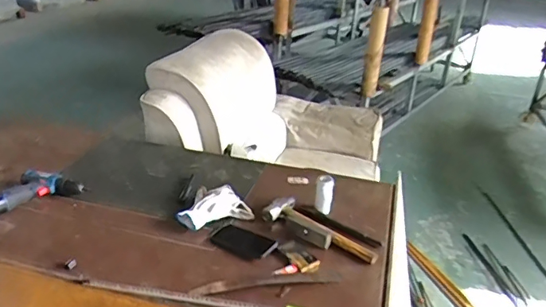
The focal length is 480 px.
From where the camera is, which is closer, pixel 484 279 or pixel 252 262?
pixel 252 262

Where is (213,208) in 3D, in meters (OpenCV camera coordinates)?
(-0.154, 0.144, 1.253)

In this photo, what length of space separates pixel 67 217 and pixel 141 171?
0.280 meters

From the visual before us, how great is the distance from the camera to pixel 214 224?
123.4cm

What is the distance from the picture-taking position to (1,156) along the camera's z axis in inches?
57.96

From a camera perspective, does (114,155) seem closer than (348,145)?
Yes

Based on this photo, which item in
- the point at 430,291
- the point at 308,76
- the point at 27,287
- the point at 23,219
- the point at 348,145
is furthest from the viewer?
the point at 308,76

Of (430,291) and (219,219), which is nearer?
(219,219)

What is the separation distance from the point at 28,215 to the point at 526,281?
7.021ft

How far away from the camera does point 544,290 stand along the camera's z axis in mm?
2187

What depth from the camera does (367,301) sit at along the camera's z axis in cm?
101.0

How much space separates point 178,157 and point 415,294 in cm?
125.6

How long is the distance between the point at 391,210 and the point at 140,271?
66.7 centimetres

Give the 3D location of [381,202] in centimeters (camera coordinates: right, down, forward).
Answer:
(30.2, 13.6, 134.0)

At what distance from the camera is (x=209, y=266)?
3.546ft

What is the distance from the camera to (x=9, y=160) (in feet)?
4.806

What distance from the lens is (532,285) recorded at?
2.228 metres

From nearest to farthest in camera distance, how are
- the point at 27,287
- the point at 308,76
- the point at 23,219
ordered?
the point at 27,287 → the point at 23,219 → the point at 308,76

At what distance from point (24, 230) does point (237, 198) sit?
0.522 metres

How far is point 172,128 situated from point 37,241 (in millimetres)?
774

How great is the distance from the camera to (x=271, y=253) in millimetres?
1114

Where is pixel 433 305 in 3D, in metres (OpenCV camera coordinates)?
(0.693, 0.659, 2.086)

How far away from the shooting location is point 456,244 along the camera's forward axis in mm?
2524
